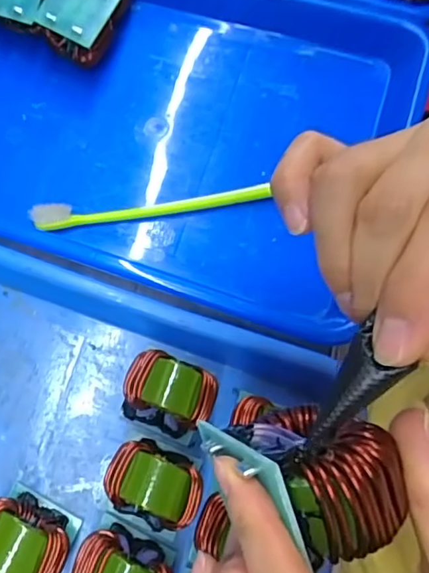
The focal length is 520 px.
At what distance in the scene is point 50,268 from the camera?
297mm

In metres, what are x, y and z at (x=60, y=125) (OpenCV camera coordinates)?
(-0.116, -0.119, 0.370)

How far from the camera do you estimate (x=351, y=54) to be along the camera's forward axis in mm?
423

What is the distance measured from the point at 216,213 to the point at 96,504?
202 millimetres

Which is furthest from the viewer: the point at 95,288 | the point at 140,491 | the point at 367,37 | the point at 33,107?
the point at 367,37

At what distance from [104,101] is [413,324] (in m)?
0.309

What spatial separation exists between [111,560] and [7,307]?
0.527ft

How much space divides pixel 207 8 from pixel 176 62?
5.0 centimetres

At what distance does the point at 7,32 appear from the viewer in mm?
382

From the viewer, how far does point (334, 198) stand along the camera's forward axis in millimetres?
160

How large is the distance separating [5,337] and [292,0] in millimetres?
321

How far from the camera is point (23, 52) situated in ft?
1.260

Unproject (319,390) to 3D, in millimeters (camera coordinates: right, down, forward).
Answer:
(56, 61, 326)

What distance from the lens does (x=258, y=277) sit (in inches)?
13.68

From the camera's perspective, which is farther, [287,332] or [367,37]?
[367,37]

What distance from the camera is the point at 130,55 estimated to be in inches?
15.62

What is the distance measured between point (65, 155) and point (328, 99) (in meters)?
0.202

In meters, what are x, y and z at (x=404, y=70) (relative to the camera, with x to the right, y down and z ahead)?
(0.127, -0.156, 0.418)

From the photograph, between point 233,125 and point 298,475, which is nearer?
point 298,475

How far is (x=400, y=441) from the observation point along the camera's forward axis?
0.165 metres

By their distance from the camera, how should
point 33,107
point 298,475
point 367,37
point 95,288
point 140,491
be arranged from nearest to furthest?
point 298,475
point 140,491
point 95,288
point 33,107
point 367,37

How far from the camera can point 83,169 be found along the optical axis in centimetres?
35.9

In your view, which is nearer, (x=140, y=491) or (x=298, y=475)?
(x=298, y=475)
